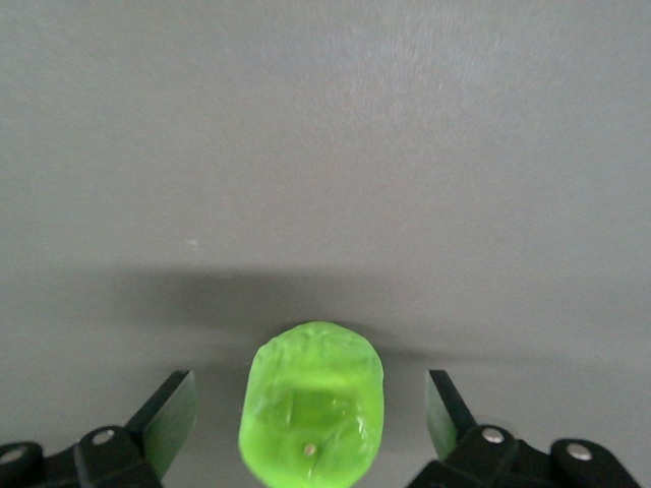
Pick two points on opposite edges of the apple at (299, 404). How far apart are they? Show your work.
Physical span ≈ 5.7 cm
Edges: (243, 404), (383, 404)
Apparent span = 383 − 243 = 140 px
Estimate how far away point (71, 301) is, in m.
0.210
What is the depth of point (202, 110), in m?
0.194
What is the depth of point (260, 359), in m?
0.176
